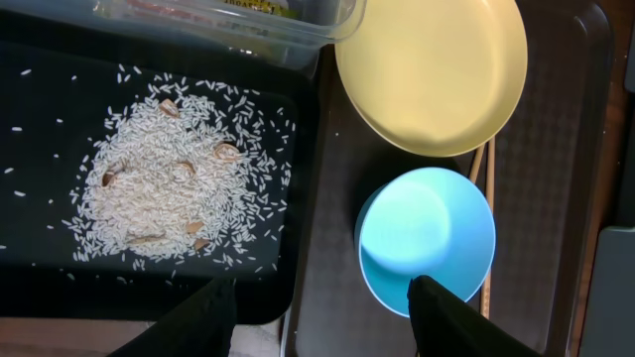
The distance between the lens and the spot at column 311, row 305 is two hundred eighty millimetres.
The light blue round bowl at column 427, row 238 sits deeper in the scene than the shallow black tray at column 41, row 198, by seventy millimetres.
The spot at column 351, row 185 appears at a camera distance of two hundred eighty-four millimetres.
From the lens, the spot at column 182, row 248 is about two hundred fifty-four millimetres away.
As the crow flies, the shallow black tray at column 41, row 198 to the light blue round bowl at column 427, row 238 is three hundred thirteen millimetres.
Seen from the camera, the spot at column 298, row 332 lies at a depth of two hundred seventy-eight millimetres.
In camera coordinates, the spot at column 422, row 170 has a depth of two hundred sixty millimetres.
